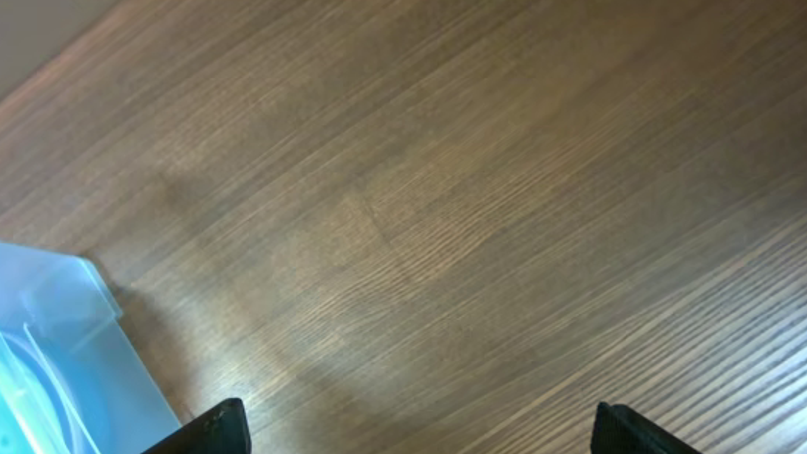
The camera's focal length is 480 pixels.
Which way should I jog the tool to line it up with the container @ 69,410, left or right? Left
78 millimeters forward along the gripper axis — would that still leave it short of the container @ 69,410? Yep
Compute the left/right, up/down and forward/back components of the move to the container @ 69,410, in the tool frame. Left by 232 millimeters / down by 148 millimeters / forward by 157 millimeters
